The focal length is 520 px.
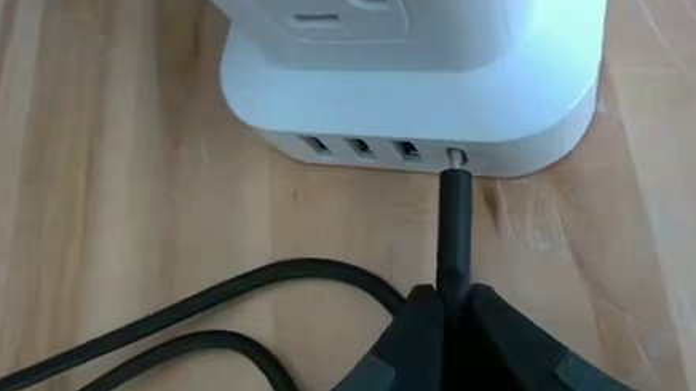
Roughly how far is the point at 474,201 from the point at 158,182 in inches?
3.43

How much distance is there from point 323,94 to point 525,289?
0.056 metres

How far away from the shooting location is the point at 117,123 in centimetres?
16.1

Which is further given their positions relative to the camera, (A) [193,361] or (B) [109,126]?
(B) [109,126]

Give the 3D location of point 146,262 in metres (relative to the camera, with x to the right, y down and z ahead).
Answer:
(-0.052, 0.018, 0.140)

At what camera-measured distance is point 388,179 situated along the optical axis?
0.118m

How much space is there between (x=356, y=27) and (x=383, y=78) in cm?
1.3

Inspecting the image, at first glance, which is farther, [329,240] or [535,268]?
[329,240]

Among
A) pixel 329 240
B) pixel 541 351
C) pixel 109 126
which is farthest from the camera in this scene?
pixel 109 126

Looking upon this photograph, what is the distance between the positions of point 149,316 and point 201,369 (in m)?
0.020

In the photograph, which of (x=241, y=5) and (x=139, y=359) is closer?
(x=241, y=5)

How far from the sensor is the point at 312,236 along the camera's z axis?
4.82 inches

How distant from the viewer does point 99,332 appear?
0.138 m

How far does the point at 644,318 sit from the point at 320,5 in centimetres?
8.1

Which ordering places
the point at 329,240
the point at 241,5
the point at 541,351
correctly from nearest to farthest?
the point at 541,351
the point at 241,5
the point at 329,240

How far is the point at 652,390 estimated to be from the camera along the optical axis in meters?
0.086

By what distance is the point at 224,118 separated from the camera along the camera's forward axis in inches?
5.73

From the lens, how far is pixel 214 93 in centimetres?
15.0

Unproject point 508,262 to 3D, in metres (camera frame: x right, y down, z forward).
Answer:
(0.033, 0.014, 0.102)

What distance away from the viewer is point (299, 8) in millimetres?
91

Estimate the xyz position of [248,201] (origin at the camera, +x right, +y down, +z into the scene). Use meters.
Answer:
(-0.025, 0.002, 0.134)

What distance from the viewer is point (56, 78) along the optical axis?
17.8 cm
